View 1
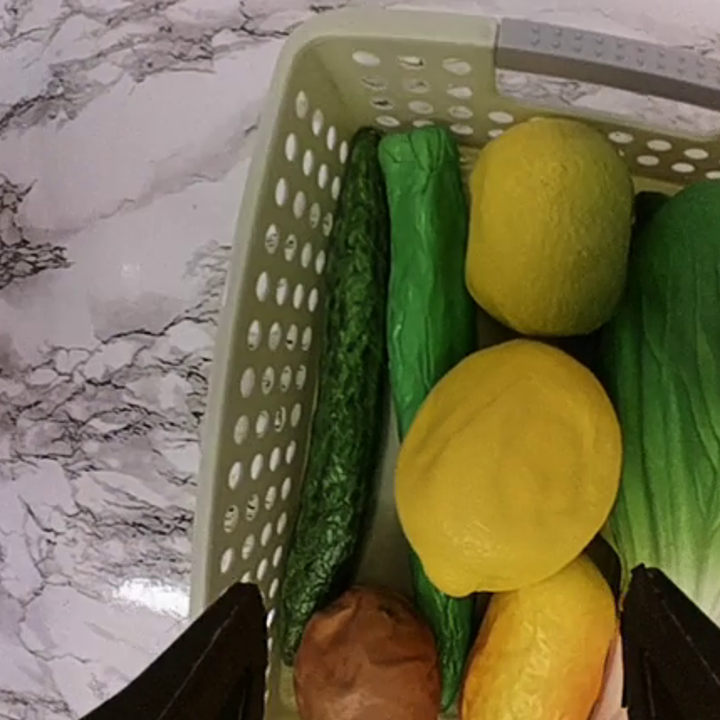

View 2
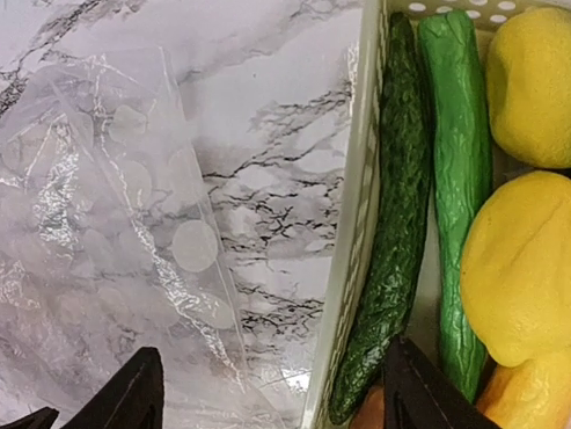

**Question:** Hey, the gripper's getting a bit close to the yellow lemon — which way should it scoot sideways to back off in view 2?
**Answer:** left

